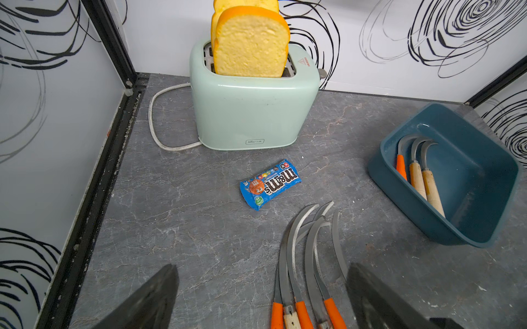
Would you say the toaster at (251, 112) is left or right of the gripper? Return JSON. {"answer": "left"}
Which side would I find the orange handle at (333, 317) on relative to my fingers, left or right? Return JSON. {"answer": "right"}
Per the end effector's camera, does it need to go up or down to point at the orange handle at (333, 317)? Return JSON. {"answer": "down"}
